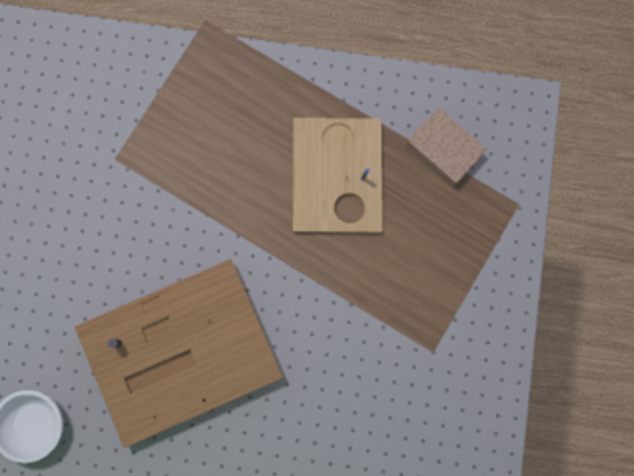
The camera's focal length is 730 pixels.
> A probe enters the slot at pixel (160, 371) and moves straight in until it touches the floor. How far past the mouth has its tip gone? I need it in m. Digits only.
0.012
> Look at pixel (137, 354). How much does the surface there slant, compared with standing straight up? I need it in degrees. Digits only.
90
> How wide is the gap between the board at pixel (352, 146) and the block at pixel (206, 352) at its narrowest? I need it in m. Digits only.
0.089
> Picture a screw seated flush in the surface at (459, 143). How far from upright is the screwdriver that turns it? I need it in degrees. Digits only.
0
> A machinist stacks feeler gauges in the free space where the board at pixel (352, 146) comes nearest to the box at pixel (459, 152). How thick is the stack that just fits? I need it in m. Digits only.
0.032
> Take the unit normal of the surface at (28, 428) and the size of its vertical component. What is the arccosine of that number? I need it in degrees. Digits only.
0
